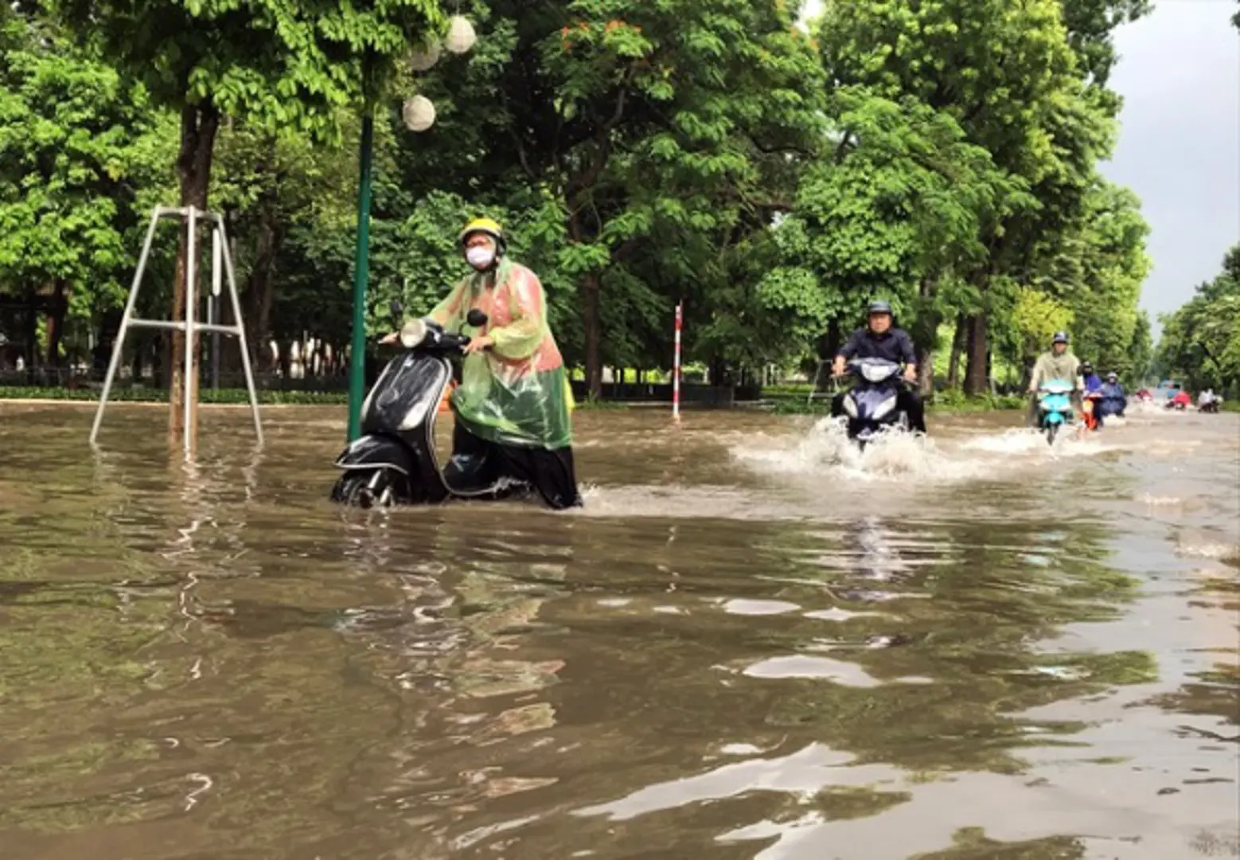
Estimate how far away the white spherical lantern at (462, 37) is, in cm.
1056.2
